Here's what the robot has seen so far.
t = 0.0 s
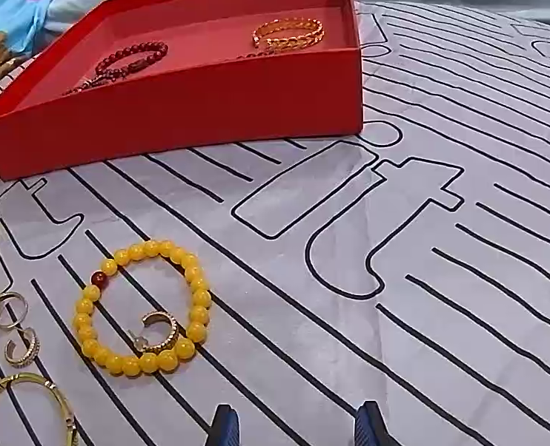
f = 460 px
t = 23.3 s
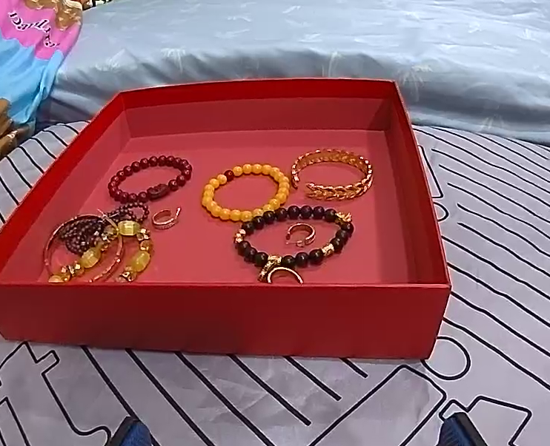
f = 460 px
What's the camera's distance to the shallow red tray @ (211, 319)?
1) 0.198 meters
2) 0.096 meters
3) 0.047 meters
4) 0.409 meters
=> 1
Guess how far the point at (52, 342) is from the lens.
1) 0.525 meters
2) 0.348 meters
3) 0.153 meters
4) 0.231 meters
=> 4
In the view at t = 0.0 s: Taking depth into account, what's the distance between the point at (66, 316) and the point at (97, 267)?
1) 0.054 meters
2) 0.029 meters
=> 2
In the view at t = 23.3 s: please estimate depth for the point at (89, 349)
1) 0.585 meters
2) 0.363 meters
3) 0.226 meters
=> 3
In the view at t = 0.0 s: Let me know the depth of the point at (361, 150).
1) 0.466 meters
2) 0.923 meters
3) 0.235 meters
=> 3
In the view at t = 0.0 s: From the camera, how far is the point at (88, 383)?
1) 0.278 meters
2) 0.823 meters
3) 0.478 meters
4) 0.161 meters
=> 4
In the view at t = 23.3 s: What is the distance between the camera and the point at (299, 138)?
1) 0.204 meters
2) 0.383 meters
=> 2
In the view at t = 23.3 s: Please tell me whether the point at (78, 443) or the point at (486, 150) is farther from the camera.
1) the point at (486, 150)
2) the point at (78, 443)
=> 1
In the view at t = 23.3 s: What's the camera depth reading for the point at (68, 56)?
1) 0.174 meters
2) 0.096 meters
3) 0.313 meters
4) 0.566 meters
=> 4
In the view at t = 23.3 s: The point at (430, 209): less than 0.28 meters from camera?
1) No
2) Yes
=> 2
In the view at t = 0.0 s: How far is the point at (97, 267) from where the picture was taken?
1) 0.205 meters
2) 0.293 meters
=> 1
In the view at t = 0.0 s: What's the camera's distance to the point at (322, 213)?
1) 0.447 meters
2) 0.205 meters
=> 2
